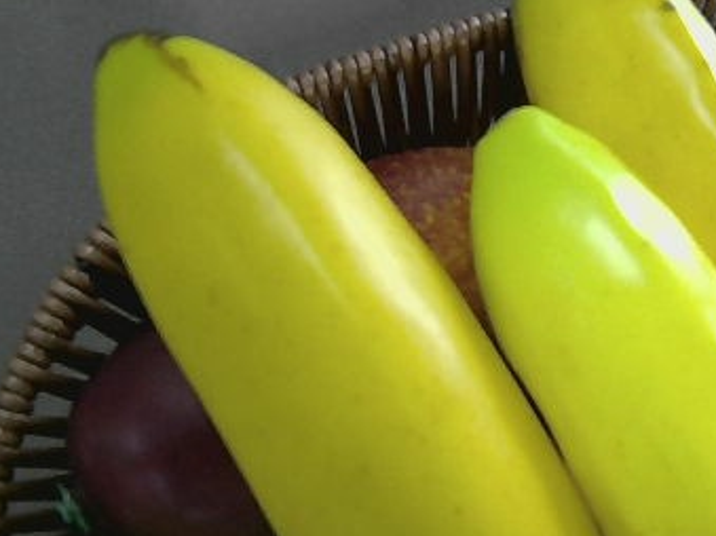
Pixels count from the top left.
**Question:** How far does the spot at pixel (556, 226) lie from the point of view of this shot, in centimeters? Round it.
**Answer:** That's 14 centimeters.

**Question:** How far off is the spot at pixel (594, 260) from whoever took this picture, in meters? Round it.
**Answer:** Roughly 0.14 meters.

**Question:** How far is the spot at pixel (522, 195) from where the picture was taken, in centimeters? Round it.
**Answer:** Maybe 15 centimeters.

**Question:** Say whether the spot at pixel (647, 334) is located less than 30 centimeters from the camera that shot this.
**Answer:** Yes.

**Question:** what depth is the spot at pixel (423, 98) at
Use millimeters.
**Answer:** Close to 212 millimeters.

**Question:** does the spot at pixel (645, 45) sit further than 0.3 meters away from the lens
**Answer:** No.

